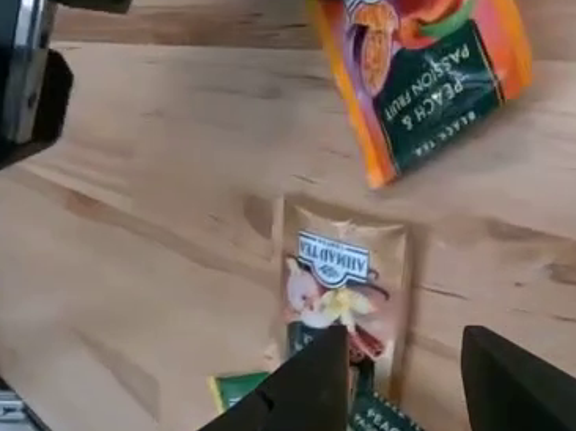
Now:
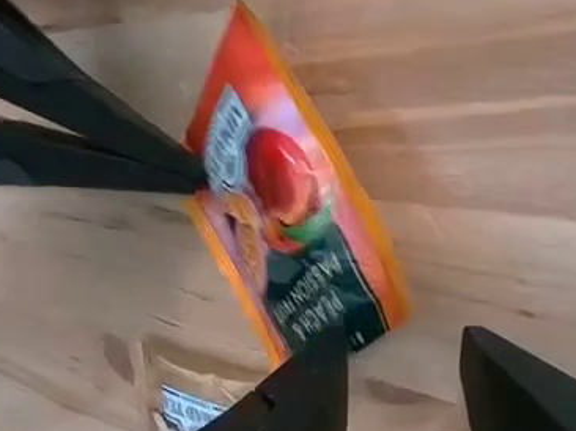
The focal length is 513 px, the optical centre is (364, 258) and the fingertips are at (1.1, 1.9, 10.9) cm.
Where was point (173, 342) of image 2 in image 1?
[313, 196]
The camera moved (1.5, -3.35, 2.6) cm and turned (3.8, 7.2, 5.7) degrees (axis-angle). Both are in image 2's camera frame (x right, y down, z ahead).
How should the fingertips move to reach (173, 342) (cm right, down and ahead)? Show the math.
Match in image 1: (313, 196)
Lens distortion: small
Without the rotation = (313, 196) rotated by (-3.8, -7.2, -5.7) degrees = (243, 238)
Parallax in y = 238 - 342 = -104 px
Pixels from centre = 238 - 258 = -20 px
Depth = (focal length * move down - pixels from centre * move ahead) / parallax = (513 * (-3.35) - (-20) * 2.6) / (-104) = (-1718.55 - (-52)) / (-104) = -1666.55 / (-104) = 16.0 cm
Right of the camera = (x - centre x) * depth / focal length = (173 - 364) * 16.0 / 513 = -6.0 cm
Down from the camera = (y - centre y) * depth / focal length = (342 - 258) * 16.0 / 513 = 2.6 cm
Offset = (right, down, depth) - fingertips = (-6.0, 2.6, 16.0) - (1.1, 1.9, 10.9) = (-7.1, 0.7, 5.1) cm
Between the fingers? no
